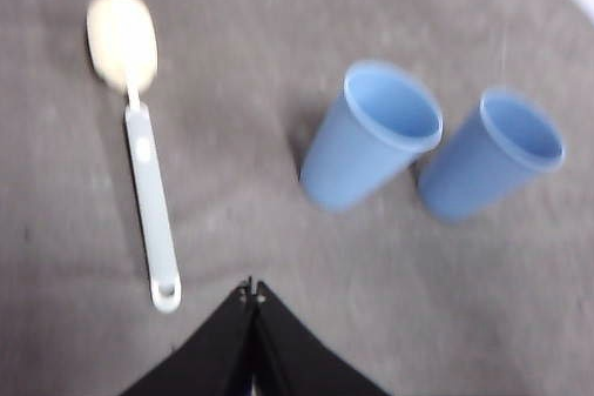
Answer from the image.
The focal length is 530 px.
Query: Which half of the photo would you search to find the blue tumbler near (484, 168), left or right?
Result: right
Query: To place a caption next to the blue tumbler outside the gap between the blue tumbler and the gripper, should it sit to the right or left of the blue tumbler?
Result: right
